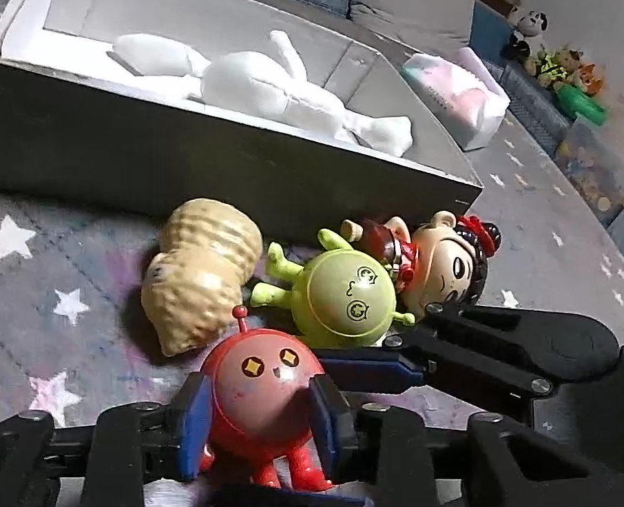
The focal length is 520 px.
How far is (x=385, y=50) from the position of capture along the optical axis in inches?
28.17

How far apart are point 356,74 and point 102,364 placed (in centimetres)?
34.1

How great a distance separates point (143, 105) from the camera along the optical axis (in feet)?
0.67

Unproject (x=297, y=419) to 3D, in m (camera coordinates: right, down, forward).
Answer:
(-0.004, 0.054, 0.160)

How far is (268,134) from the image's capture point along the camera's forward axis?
0.763 feet

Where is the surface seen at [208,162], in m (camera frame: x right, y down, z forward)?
(-0.049, -0.043, 0.237)

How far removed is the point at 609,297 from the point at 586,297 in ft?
0.23

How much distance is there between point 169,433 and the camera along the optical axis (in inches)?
4.23

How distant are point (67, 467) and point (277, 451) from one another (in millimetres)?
88

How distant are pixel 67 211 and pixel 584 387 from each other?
0.24 metres

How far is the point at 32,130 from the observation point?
0.649 feet

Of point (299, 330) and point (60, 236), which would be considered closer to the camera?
point (60, 236)

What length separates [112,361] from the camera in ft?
0.64

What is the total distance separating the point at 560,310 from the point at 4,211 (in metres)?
0.44

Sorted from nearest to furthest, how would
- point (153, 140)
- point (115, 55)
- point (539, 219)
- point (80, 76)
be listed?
point (80, 76), point (153, 140), point (115, 55), point (539, 219)

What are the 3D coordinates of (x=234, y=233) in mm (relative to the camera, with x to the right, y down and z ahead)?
(-33, -9, 220)

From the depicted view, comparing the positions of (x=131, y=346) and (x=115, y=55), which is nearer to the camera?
(x=131, y=346)

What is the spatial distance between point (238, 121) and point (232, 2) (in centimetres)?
19.5

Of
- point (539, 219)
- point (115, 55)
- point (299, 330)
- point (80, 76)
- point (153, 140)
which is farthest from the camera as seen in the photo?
point (539, 219)

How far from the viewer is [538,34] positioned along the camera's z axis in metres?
2.39

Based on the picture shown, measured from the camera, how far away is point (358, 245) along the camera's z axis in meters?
0.28

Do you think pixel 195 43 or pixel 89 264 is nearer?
pixel 89 264

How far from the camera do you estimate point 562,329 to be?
19.3cm
